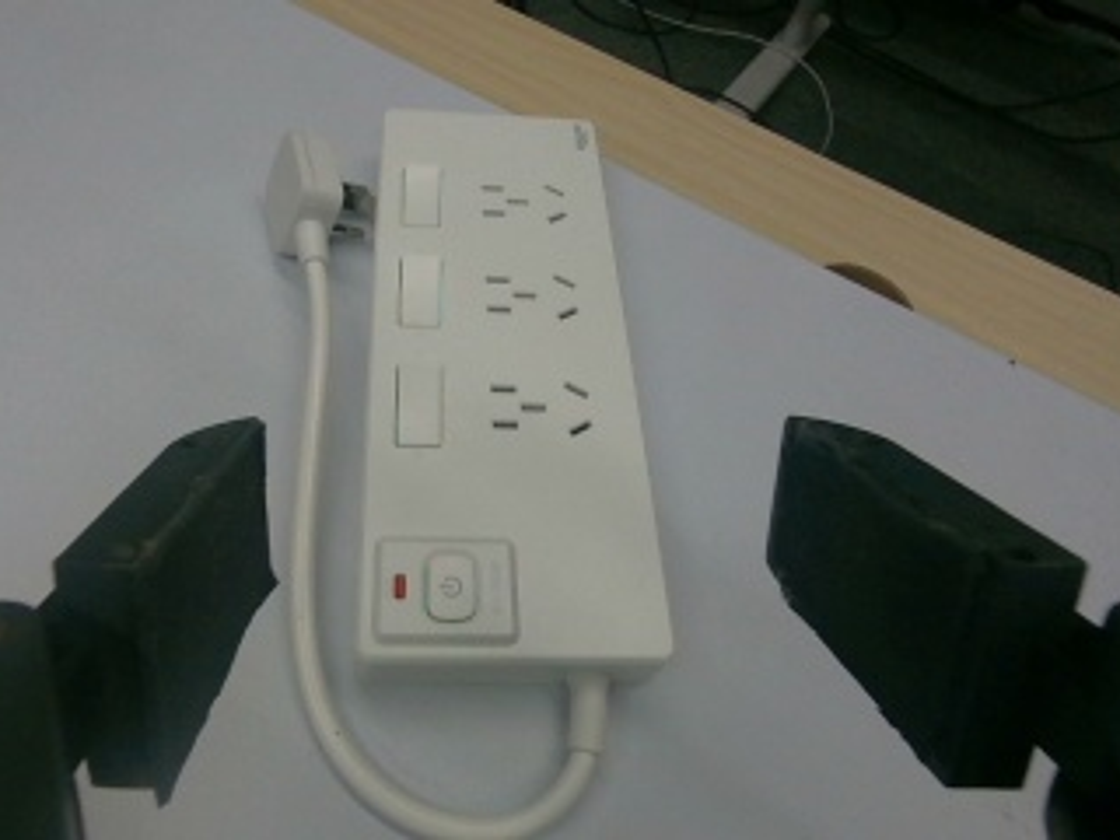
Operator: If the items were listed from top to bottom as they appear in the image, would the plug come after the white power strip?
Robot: no
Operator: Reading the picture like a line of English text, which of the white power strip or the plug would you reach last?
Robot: the white power strip
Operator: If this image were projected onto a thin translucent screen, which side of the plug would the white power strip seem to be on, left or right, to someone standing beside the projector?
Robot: right
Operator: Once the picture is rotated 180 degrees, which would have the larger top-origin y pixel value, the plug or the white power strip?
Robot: the plug
